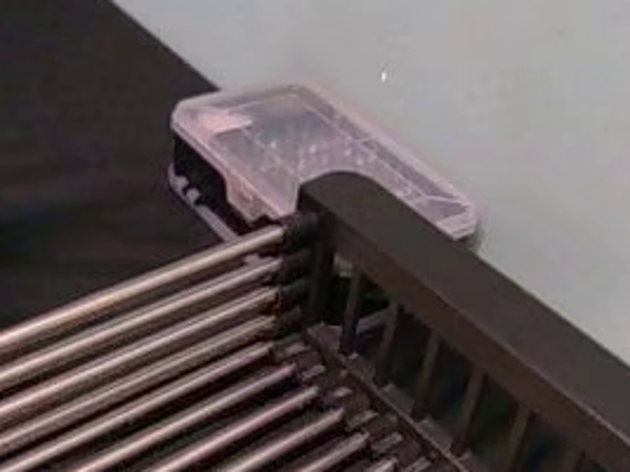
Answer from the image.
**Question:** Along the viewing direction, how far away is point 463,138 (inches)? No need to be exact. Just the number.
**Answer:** 18

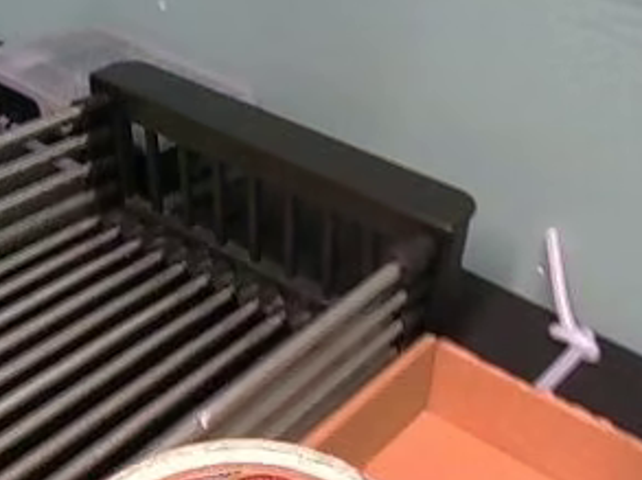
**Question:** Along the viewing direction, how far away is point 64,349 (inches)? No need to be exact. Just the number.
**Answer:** 15

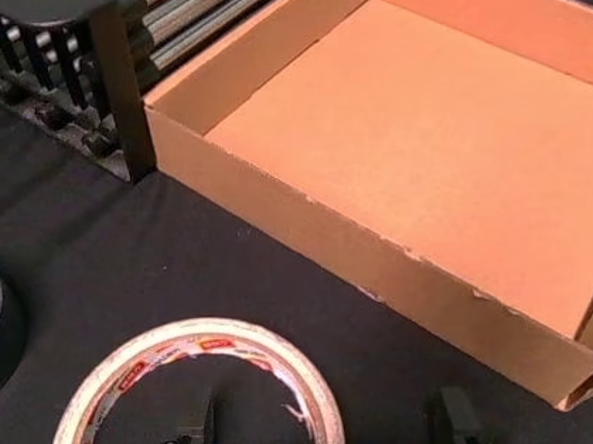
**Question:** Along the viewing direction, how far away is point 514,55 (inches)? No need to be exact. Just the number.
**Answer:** 13

